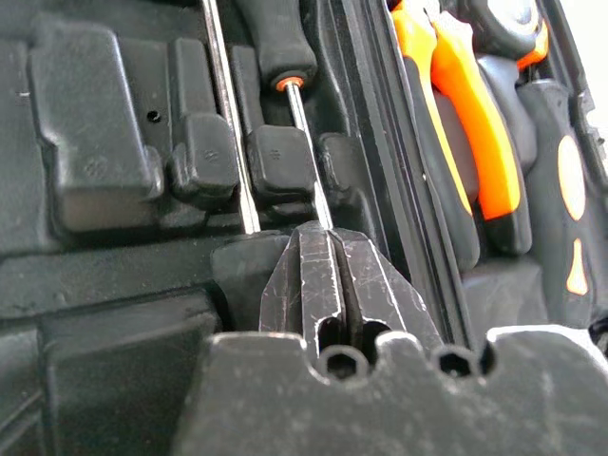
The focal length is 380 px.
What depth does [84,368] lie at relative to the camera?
0.239ft

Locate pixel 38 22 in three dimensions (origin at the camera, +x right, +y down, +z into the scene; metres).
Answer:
(-0.071, -0.056, 0.101)

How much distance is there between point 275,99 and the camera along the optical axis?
13.4cm

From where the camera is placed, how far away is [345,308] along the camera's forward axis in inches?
2.70

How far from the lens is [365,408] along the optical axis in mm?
43

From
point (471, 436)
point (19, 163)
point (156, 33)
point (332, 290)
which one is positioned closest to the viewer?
point (471, 436)

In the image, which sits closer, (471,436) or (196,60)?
(471,436)

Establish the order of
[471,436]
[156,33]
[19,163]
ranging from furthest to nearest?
[156,33] → [19,163] → [471,436]

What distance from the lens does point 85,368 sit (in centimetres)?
7.3

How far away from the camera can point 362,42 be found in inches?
5.33

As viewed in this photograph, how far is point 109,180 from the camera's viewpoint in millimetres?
91

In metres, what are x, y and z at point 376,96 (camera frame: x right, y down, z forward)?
(0.028, -0.047, 0.135)

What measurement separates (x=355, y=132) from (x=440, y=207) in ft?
0.132

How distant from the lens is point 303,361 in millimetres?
48

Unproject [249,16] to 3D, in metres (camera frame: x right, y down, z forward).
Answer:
(-0.018, -0.075, 0.132)

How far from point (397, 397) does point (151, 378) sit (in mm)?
57

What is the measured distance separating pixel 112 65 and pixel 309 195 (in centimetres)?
6.6

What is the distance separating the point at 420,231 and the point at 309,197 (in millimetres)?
40

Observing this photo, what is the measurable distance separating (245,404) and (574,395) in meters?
0.037

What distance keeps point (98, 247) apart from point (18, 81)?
4.9 cm

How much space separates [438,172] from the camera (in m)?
0.143

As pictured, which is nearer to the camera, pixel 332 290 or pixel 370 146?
pixel 332 290
